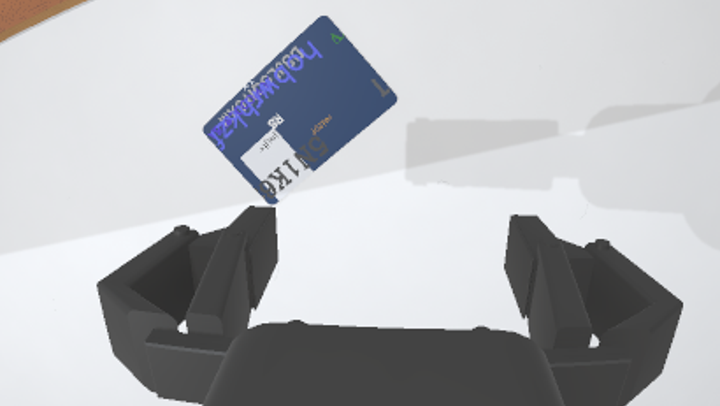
Operator: what is distance of the spot at column 239, row 180 to the camera
Measure in cm.
Robot: 27.2
Operator: Estimate the real-world distance between the card at column 299, row 111 and the spot at column 287, row 150. Measure in cm.
Robot: 2.1
Operator: So how far away from us is the card at column 299, row 111 in this picture in cm?
Robot: 25.5
